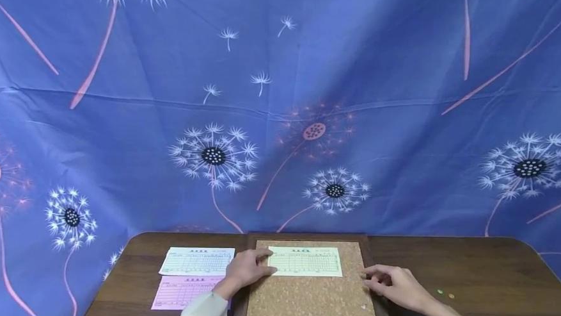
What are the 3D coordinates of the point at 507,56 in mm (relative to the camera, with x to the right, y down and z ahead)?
(341, -168, 475)

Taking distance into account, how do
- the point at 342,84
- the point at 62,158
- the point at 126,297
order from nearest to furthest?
the point at 342,84
the point at 62,158
the point at 126,297

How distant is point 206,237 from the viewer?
30.87 inches

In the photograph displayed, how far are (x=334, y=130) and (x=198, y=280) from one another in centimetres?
46.9

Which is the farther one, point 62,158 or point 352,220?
point 352,220

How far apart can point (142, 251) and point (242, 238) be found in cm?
26.3

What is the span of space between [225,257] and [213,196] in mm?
176

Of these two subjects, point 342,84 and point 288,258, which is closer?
point 342,84

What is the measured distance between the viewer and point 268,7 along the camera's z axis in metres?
0.427

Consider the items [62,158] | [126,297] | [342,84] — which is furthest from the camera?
[126,297]

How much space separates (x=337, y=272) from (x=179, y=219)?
16.10 inches

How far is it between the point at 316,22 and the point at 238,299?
1.863 feet

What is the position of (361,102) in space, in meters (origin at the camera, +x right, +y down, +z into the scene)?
(0.133, -0.100, 0.507)

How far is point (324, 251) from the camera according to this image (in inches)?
27.44

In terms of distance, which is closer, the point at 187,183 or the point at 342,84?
the point at 342,84

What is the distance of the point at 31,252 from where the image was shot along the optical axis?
43.7cm

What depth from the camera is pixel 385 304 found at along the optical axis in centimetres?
58.0

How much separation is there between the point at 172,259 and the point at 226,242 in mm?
139

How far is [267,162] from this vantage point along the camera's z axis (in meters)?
0.584

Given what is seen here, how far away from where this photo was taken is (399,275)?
53.2 cm

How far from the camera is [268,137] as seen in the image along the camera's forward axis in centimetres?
54.3

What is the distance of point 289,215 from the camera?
716 millimetres

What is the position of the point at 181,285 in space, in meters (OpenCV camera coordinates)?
(-0.220, 0.314, 0.630)
